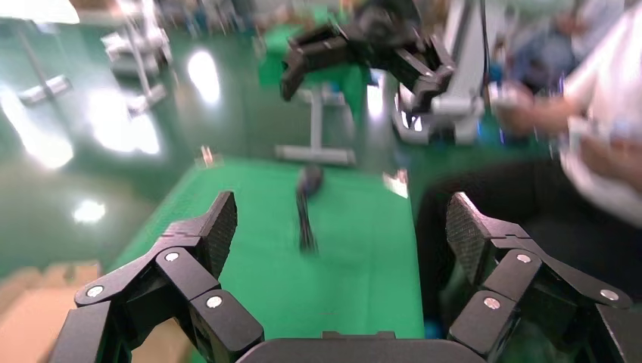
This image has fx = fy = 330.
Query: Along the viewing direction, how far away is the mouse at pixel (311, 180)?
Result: About 80.2 centimetres.
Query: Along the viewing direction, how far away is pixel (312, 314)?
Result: About 56.8 centimetres.
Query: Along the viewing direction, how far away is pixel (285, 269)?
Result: About 63.3 centimetres.
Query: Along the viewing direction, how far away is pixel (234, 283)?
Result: About 60.4 centimetres.
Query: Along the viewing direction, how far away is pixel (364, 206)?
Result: About 76.8 centimetres.
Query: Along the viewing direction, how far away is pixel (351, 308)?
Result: About 57.7 centimetres.
